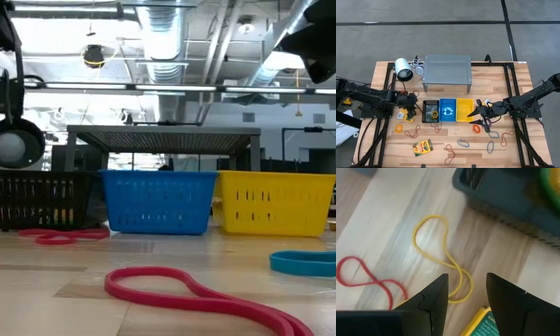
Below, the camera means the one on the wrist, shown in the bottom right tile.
### How far to the side of the end effector does the crayon box near (485,324) lie in cm?
Right 1.6 cm.

### Along the tool's up/down axis, how far is the crayon box near (485,324) from the gripper's pointing line in cm?
Down 5.0 cm.

